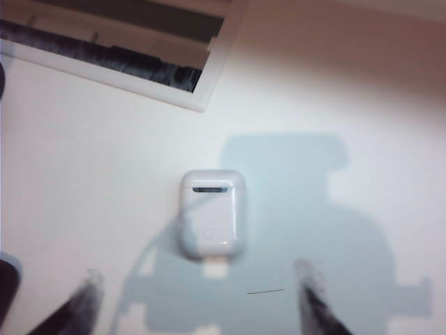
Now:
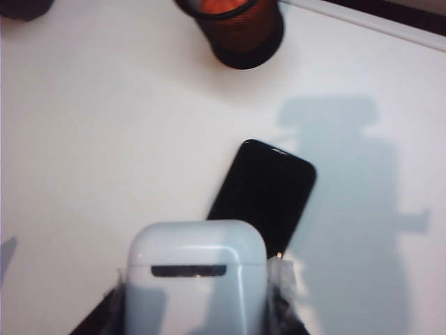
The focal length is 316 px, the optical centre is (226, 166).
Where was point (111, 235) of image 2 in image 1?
out of view
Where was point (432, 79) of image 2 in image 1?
[164, 138]
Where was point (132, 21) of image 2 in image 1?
out of view
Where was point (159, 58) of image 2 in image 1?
out of view
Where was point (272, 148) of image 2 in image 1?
out of view
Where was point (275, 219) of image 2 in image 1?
out of view
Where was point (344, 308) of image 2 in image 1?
out of view
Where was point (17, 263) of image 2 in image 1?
out of view
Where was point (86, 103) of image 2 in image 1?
out of view
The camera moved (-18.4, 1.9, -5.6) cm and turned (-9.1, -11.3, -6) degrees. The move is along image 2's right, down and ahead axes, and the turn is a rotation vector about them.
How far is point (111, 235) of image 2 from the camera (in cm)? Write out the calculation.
Same point in image 1: out of view, so can't triangulate
Depth by eye ≈ 36.0 cm
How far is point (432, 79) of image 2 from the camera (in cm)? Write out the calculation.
Same point in image 1: (164, 138)
Lens distortion: small
With the camera's turn undone = (164, 138) rotated by (9.1, 11.3, 6) degrees = (232, 84)
Disparity in x = 232 - 432 = -200 px
Pixels from centre = 232 - 226 = 6 px
Depth = (focal length * move right - pixels from centre * move ahead) / disparity = (316 * (-18.4) - 6 * (-5.6)) / (-200) = (-5814.4 - (-33.6)) / (-200) = -5780.8 / (-200) = 28.9 cm
